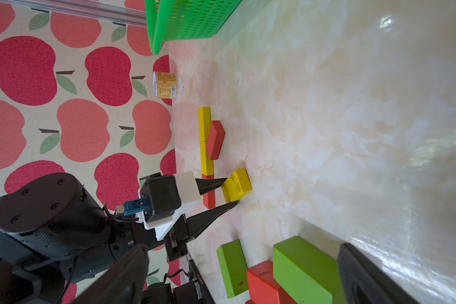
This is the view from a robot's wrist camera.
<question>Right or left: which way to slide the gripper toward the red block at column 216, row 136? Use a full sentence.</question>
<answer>With respect to the fingers, the red block at column 216, row 136 is located on the left.</answer>
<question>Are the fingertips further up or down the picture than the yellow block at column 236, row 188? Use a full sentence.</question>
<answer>The fingertips are further down in the picture.</answer>
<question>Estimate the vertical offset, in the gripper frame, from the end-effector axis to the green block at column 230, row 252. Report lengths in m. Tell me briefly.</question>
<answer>It's 0.171 m down in the gripper's frame.</answer>
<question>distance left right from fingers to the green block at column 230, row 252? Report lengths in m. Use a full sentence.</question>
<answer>To be in line with the green block at column 230, row 252, the fingertips should slide 0.016 m to the left.</answer>
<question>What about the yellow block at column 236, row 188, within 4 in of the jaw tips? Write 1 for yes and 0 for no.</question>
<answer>0</answer>
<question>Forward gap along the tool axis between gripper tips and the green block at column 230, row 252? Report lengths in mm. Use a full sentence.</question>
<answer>The remaining forward travel before the fingers are even with the green block at column 230, row 252 is 128 mm.</answer>
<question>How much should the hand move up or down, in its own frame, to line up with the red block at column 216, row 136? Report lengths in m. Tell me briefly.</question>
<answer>The gripper should go 0.044 m down.</answer>
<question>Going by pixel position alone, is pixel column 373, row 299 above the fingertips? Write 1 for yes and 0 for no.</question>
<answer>0.</answer>
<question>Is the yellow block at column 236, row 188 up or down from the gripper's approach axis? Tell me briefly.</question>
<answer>Move down.</answer>
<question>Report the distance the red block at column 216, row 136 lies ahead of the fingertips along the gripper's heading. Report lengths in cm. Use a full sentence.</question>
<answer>To be level with the red block at column 216, row 136, the gripper must still advance 22.4 cm.</answer>
